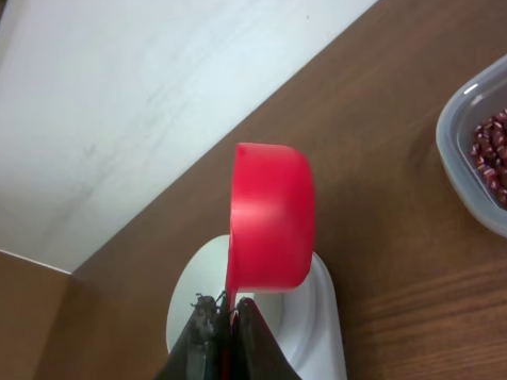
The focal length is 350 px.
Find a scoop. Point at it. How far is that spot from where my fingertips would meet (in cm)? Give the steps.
Where the fingertips would meet: at (231, 314), depth ≈ 9.5 cm
Scoop: at (272, 192), depth ≈ 9.5 cm
Forward = object depth - fingertip depth = 9.5 - 9.5 = 0.0 cm
Right of the fingertips ≈ 1.1 cm
Down from the fingertips ≈ -3.4 cm
Distance = sqrt(forward^2 + right^2 + down^2) = sqrt(0.0^2 + 1.1^2 + (-3.4)^2) = 3.6 cm
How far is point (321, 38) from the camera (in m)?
0.509
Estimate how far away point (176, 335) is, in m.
0.316
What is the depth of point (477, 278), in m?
0.225
